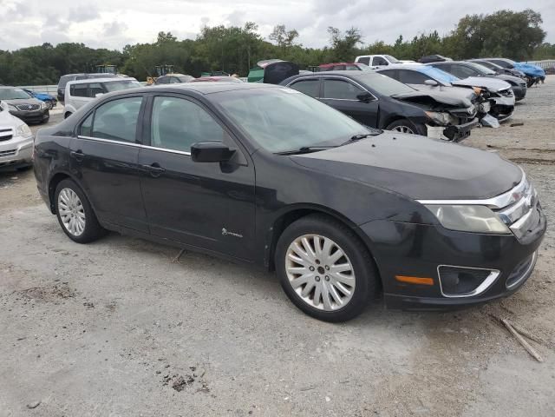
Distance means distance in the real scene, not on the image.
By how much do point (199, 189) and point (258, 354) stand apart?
136cm

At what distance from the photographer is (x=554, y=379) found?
8.57 ft

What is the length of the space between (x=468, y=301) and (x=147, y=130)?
2847 mm

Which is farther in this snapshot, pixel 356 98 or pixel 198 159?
pixel 356 98

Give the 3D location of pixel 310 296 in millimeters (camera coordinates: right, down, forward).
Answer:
(231, 608, 3322)

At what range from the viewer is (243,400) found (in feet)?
8.44

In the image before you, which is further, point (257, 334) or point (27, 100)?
point (27, 100)

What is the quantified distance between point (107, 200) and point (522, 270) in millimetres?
3481

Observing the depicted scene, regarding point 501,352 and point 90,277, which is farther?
point 90,277

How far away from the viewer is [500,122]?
12.3 m

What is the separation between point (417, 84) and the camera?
437 inches

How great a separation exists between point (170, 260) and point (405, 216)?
2474mm

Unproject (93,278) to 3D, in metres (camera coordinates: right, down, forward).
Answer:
(-1.60, 0.61, 4.18)

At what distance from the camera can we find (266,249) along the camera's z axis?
3451 mm

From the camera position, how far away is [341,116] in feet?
14.6

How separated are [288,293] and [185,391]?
1.03 m

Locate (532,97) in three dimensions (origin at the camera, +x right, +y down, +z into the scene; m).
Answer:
(10.04, -4.36, 18.97)

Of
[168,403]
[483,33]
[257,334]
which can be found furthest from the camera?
[483,33]

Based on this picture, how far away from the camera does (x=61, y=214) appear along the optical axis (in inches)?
200

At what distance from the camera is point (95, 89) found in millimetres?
14070

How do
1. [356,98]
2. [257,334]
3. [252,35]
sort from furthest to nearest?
[252,35] → [356,98] → [257,334]

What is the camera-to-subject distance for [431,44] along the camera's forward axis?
55125 mm

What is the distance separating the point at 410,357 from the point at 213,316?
1385 millimetres
